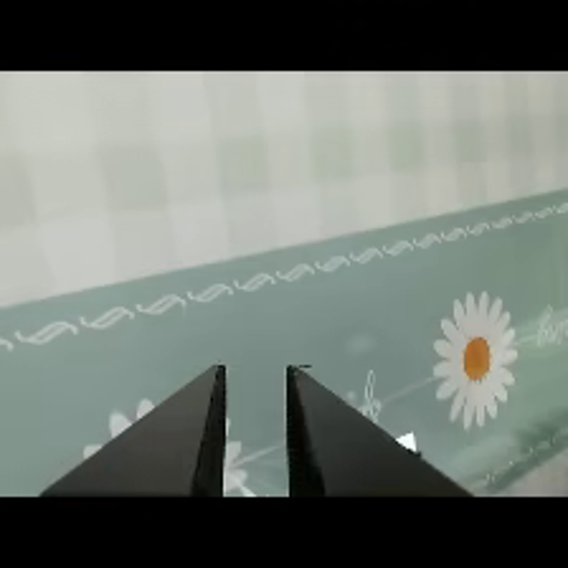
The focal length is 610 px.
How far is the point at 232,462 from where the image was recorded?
1.306 feet

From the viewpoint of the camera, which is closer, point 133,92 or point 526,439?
point 133,92

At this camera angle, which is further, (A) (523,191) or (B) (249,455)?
(A) (523,191)

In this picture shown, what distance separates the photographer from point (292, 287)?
422mm

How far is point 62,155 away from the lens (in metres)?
0.33

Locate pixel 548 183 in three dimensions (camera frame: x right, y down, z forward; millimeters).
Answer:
(277, -108, 594)

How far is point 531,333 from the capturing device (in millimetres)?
589

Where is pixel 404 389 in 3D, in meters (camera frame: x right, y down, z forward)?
(0.112, 0.077, 0.490)

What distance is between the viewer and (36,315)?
1.070 feet

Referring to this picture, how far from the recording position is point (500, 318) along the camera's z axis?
560mm

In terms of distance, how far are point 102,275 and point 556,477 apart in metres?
0.52

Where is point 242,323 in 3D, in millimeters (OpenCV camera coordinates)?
(-15, 19, 400)

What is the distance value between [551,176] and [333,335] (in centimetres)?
31.2

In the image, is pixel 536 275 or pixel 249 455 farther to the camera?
pixel 536 275

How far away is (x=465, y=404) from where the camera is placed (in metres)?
0.54

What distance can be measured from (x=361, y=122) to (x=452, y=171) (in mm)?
108

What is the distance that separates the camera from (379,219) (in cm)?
46.7

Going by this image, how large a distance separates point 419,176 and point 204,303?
22.0 cm

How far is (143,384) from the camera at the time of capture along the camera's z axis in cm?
36.1

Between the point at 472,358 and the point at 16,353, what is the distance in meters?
0.38

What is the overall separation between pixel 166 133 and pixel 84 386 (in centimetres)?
15.6
